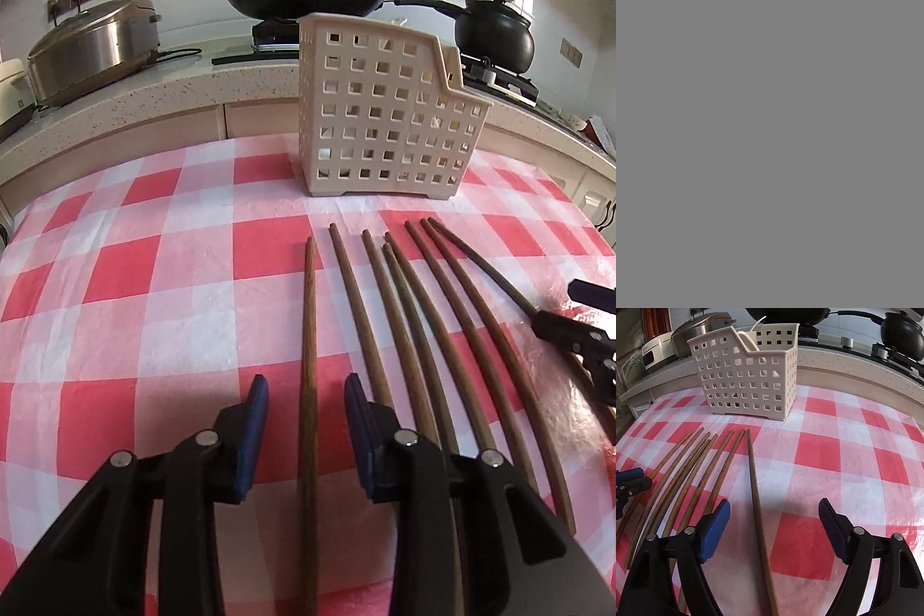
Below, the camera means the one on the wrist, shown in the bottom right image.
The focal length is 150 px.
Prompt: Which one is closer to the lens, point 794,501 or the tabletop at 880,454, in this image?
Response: point 794,501

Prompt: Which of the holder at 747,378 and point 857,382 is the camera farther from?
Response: point 857,382

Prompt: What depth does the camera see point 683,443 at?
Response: 20.7 cm

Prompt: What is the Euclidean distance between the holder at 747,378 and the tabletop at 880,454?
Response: 21.4 cm

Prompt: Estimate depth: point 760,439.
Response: 19.6 cm

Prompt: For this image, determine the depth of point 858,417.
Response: 22.1 cm

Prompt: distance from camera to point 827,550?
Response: 10.4 cm

